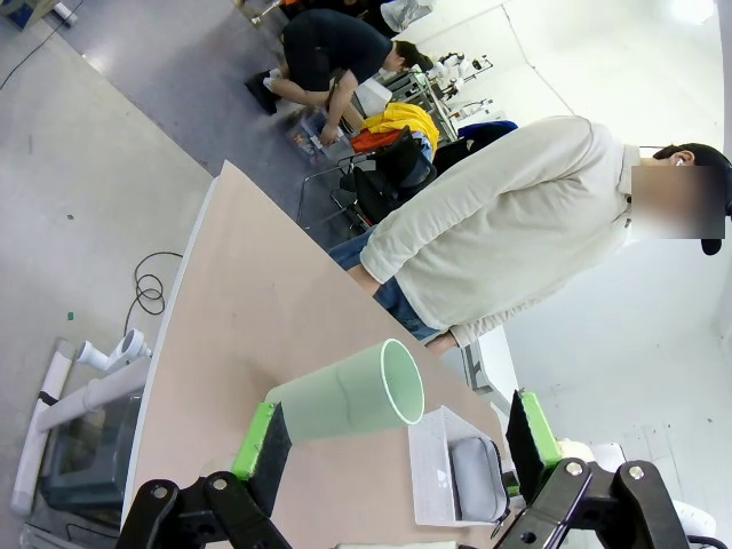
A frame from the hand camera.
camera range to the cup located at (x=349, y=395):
38.1 cm
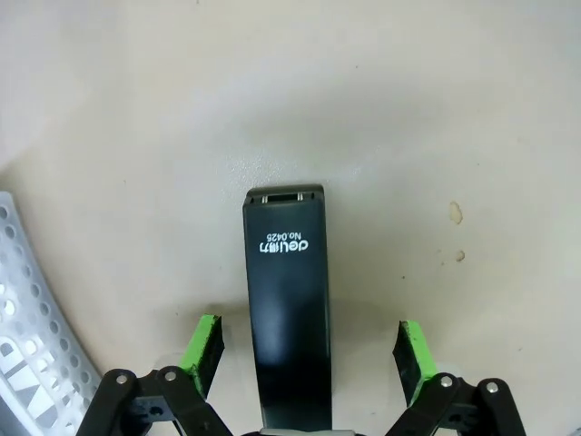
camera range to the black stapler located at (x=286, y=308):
12.3 cm
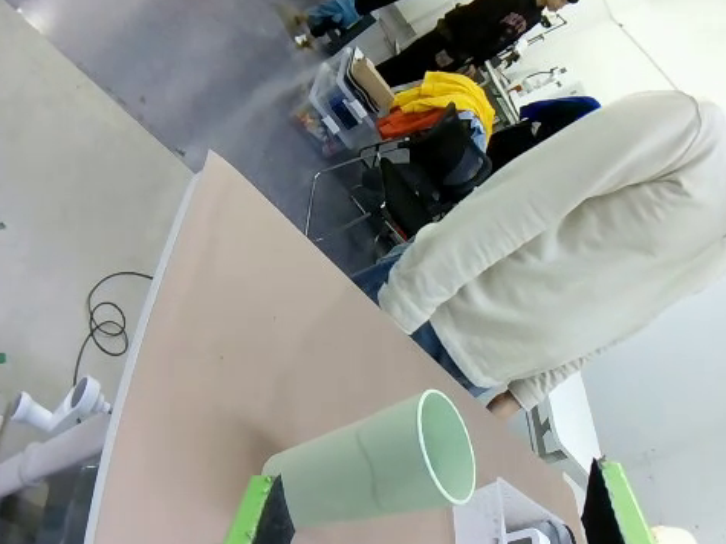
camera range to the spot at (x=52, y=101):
146.9 cm
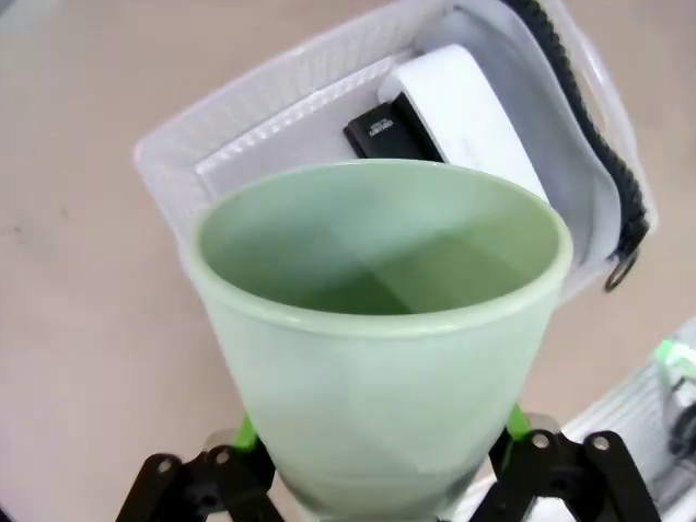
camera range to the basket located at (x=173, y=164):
23.7 cm
